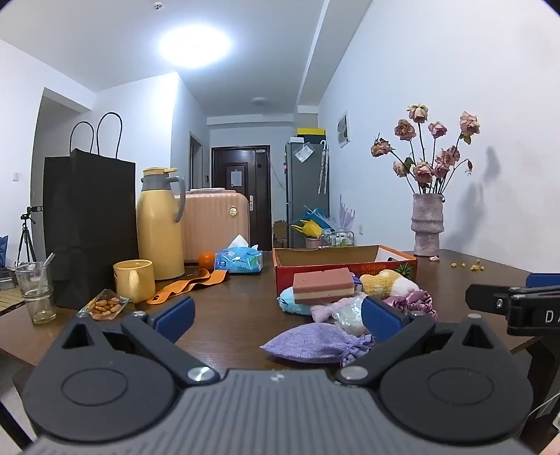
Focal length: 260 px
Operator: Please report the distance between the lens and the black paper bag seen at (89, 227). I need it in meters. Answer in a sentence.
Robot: The camera sees the black paper bag seen at (89, 227) at a depth of 0.426 m.
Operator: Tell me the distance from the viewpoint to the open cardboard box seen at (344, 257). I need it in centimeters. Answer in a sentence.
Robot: From where the picture was taken, the open cardboard box seen at (344, 257) is about 75.3 cm away.
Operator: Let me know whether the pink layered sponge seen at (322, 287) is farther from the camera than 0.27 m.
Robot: Yes
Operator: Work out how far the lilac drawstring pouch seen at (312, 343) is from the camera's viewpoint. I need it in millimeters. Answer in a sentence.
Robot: The range from the camera to the lilac drawstring pouch seen at (312, 343) is 289 mm.
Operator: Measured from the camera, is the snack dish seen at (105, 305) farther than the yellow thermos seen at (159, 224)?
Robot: No
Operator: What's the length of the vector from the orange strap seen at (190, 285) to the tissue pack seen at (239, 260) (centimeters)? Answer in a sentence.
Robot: A string stretched from the orange strap seen at (190, 285) to the tissue pack seen at (239, 260) would measure 17.6 cm.
